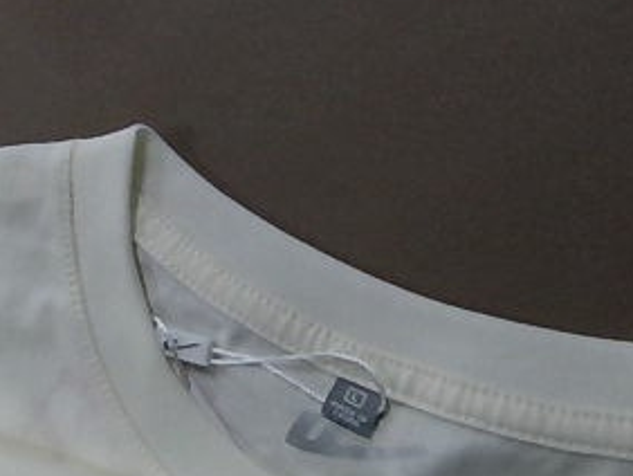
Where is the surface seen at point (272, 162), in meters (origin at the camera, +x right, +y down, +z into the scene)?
(-0.012, -0.021, 0.285)

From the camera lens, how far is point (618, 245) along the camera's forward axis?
0.863ft

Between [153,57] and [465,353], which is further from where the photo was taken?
[153,57]

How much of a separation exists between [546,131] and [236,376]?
0.10 m

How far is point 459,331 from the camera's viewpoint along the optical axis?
0.27 meters

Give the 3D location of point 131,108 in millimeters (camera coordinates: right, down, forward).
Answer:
(-53, -37, 295)

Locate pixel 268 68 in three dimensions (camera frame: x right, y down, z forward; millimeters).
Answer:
(-13, -46, 285)

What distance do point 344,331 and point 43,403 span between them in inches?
3.67

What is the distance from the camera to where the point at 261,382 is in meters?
0.28

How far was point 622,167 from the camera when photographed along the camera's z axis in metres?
0.26

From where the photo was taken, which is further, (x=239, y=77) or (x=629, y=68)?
(x=239, y=77)

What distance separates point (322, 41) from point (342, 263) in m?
0.06

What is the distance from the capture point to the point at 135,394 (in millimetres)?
294

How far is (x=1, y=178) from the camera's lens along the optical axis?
30.4 centimetres

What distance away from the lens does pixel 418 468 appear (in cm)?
27.5

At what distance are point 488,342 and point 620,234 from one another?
0.137 ft

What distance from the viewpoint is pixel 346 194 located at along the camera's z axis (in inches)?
11.03

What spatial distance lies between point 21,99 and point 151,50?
44mm

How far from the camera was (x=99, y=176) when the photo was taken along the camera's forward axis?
0.29 meters

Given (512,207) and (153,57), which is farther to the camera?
(153,57)

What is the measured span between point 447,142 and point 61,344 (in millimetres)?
124
